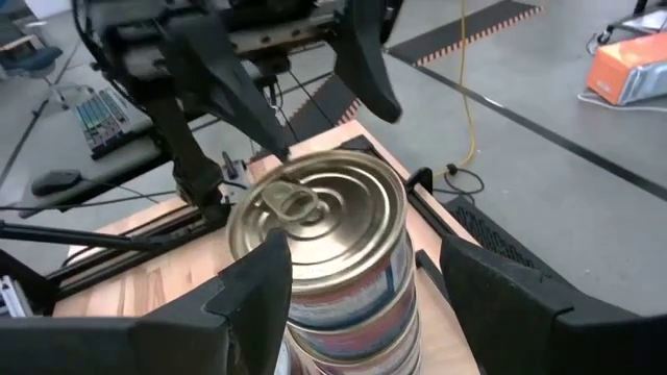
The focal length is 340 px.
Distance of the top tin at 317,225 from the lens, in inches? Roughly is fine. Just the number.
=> 6
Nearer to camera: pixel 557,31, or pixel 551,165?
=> pixel 551,165
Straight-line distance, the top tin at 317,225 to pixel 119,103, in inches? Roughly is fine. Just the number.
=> 48
